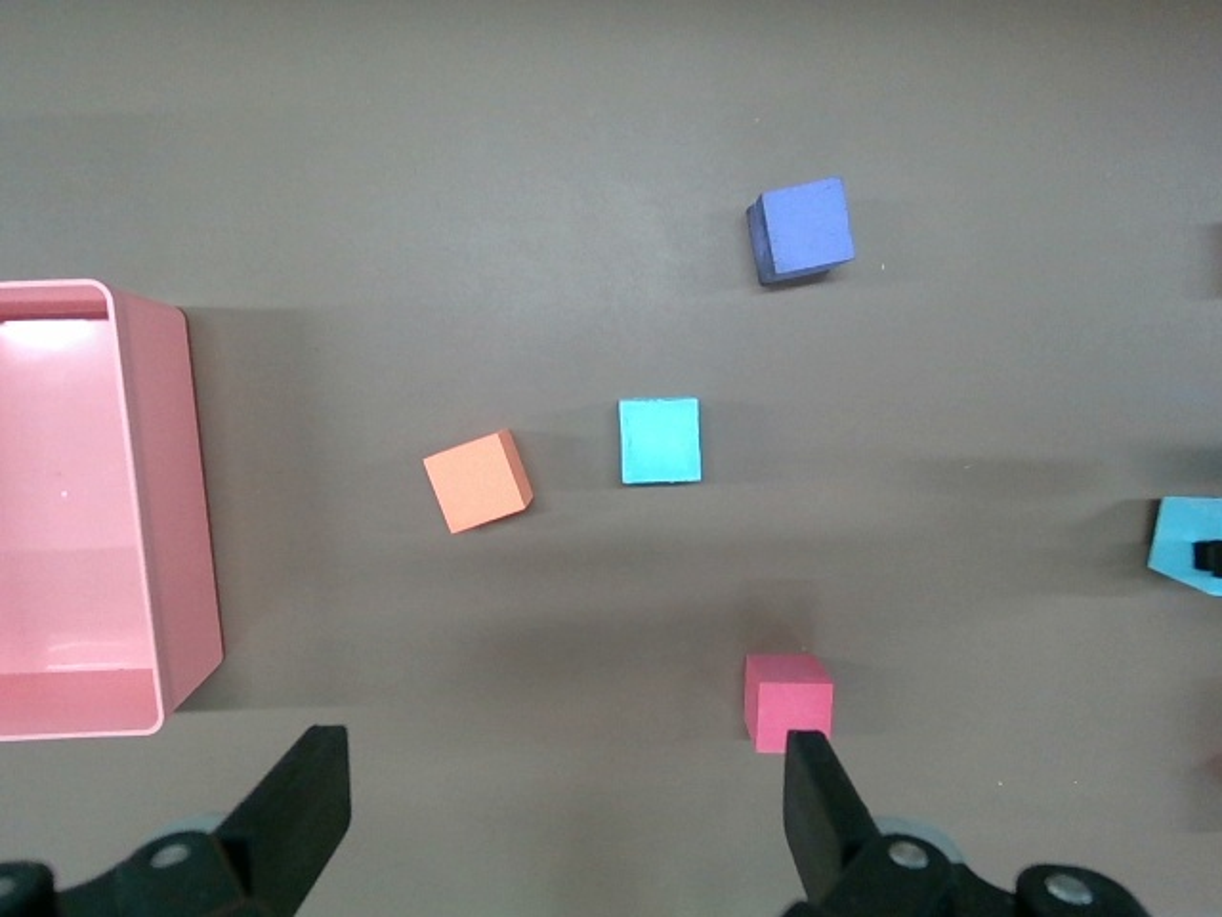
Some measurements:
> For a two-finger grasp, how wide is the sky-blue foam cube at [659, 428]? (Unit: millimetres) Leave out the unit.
58
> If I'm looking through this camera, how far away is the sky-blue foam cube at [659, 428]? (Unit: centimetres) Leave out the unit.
54.6
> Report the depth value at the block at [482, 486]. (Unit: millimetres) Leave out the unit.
548
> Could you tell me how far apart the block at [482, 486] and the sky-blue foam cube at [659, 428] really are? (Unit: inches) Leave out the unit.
5.4
